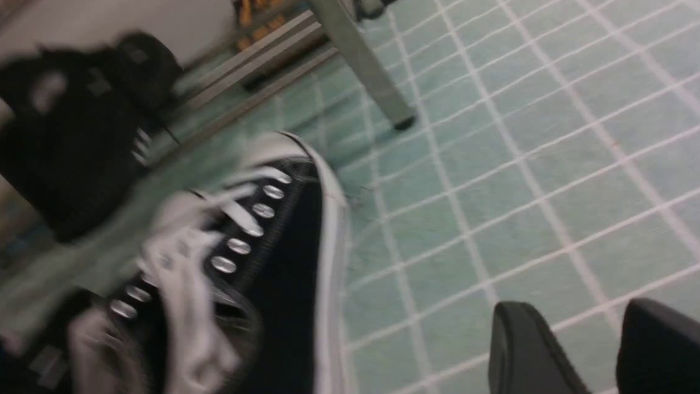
Relative to the camera, the surface at 459,324 sits at a depth of 0.311 meters.
When the surface at 441,102 and the surface at 689,357 are compared by distance to the camera, the closer is the surface at 689,357.
The photo places the surface at 156,170 at a depth of 0.698 meters.
The surface at 1,313 has a depth from the camera of 0.680 meters.
From the camera's viewpoint, the closer of the surface at 168,265 and the surface at 118,204 is the surface at 168,265.
As the crow flies, the surface at 1,313 to the surface at 689,357 is 0.768 meters.
